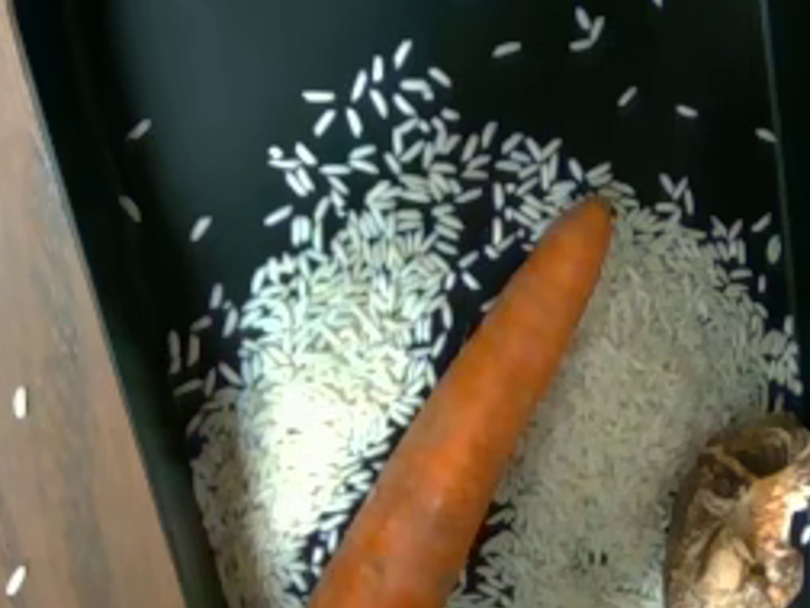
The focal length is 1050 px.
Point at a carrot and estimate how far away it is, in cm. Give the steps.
Location: (390, 580)
Endpoints: (407, 434), (496, 479)
Span in pixels = √((496 − 407)² + (479 − 434)²) = 100 px
True span ≈ 2.3 cm
Distance = focal length × true span / span in pixels = 1050 × 2.3 / 100 = 24.1 cm
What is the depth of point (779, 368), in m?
0.296
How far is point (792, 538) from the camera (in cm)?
30.9
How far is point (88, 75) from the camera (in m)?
0.211
